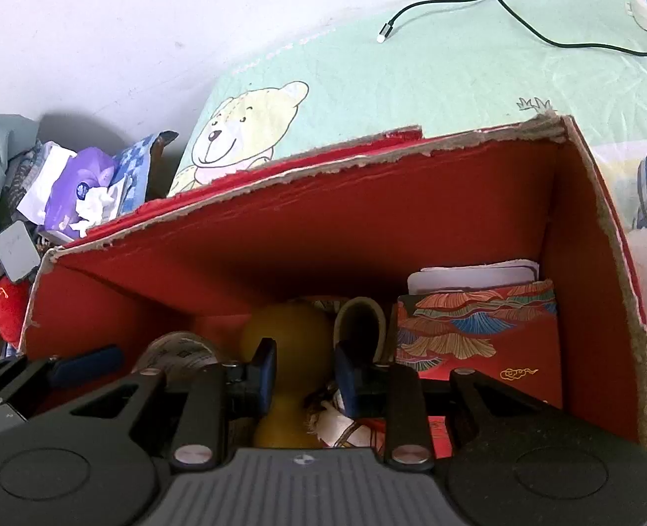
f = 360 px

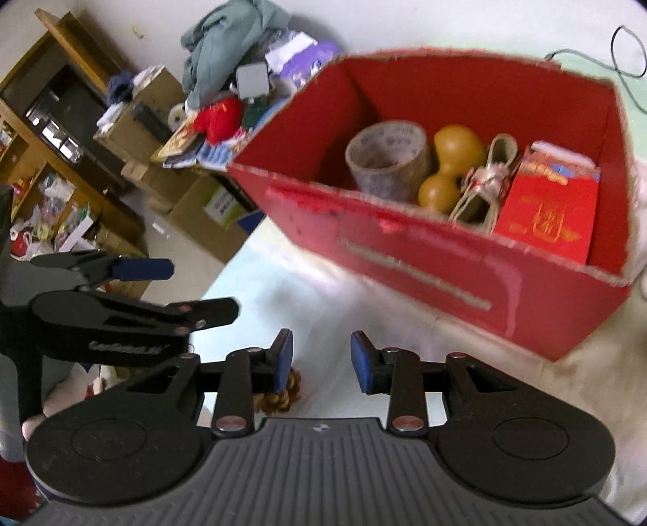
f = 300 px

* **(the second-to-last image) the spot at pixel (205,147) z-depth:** 394 millimetres
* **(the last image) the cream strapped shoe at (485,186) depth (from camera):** 204 millimetres
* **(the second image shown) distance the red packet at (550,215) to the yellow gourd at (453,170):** 98 millimetres
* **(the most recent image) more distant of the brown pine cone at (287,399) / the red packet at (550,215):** the brown pine cone
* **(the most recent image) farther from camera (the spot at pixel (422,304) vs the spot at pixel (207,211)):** the spot at pixel (207,211)
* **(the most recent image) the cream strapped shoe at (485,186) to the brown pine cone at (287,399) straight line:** 242 millimetres
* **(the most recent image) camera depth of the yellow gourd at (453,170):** 239 millimetres
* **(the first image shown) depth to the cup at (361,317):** 179 millimetres
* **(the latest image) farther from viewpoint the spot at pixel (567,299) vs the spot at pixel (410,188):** the spot at pixel (410,188)
